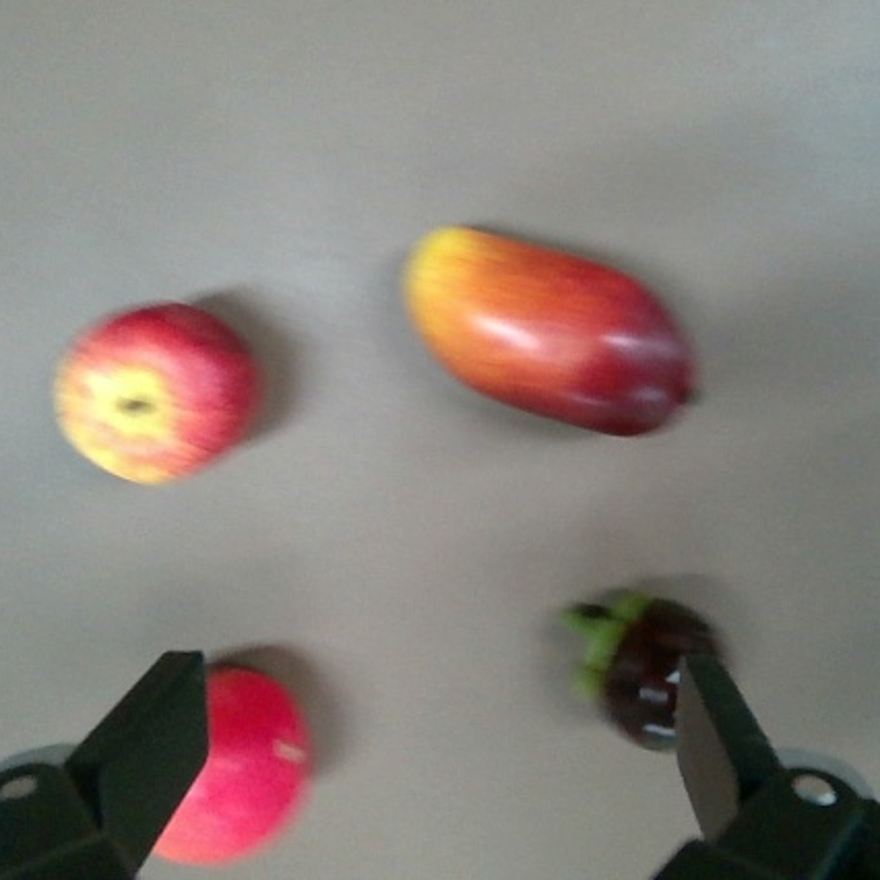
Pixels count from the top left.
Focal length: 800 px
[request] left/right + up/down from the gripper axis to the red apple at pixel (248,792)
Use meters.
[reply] left by 0.091 m / down by 0.118 m
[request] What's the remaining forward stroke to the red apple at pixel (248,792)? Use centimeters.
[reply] about 15.6 cm
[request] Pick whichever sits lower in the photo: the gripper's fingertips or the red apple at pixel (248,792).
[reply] the red apple at pixel (248,792)
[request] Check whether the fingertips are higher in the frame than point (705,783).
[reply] yes
